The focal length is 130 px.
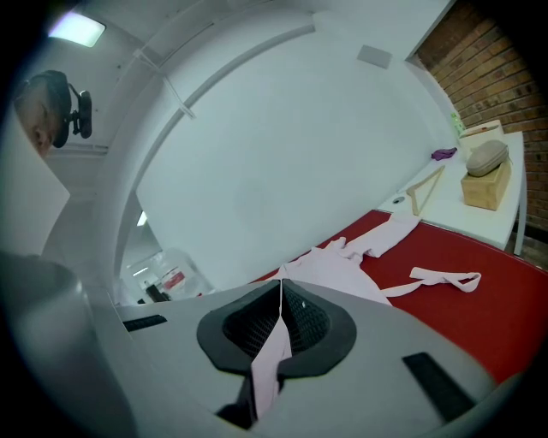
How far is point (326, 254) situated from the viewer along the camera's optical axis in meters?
0.545

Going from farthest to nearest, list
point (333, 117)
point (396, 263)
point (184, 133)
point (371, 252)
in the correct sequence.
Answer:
1. point (184, 133)
2. point (333, 117)
3. point (371, 252)
4. point (396, 263)

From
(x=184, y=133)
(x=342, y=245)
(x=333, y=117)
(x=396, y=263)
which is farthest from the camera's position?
(x=184, y=133)

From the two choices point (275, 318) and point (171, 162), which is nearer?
point (275, 318)

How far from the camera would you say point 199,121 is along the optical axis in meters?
0.699

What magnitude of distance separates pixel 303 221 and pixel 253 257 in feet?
1.264

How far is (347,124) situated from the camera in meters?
0.584

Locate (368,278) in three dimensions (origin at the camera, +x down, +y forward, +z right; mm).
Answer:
(165, 287, 236)

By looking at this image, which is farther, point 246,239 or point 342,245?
point 246,239

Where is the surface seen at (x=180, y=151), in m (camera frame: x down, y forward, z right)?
(-0.485, 0.758, -0.743)

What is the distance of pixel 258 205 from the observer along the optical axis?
0.735m

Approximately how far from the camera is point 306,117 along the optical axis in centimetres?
61.1

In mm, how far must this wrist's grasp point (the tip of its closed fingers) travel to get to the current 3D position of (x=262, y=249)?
695

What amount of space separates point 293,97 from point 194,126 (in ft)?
2.292

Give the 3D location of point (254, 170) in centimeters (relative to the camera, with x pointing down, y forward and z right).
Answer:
(-26.5, 70.4, -14.5)

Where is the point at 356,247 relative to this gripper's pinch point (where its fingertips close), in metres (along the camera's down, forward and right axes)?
(0.060, 0.321, 0.287)

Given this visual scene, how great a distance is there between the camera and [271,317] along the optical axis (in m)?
0.090

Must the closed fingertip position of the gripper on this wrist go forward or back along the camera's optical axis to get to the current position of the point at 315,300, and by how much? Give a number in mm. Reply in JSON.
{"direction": "back", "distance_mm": 35}

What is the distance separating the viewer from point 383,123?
54.1 cm

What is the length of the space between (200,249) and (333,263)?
894 millimetres

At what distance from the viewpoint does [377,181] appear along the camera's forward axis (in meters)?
0.609

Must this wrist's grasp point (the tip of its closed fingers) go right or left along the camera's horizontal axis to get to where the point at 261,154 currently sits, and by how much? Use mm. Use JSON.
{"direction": "left", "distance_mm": 99}

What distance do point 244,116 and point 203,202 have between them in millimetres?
608

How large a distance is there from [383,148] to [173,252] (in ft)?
5.048

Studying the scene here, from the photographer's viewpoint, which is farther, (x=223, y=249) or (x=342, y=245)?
(x=223, y=249)

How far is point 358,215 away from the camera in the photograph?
2.154 feet

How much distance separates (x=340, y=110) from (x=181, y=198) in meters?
1.190
